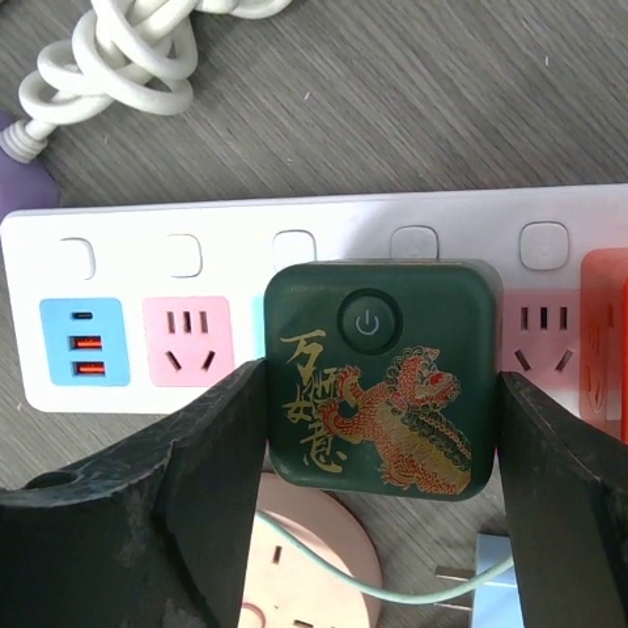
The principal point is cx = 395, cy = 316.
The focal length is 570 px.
Could you estimate the x, y, z coordinates of the dark green dragon-printed cube plug relative to the camera? I'd like them in cm, and the axes are x right, y down, z forward.
[-0.3, 0.3, 12.7]
What translation vector, in cm, points from the camera to the long white plastic power strip? Axes: x right, y down, z forward.
[-7.1, -2.4, 20.0]
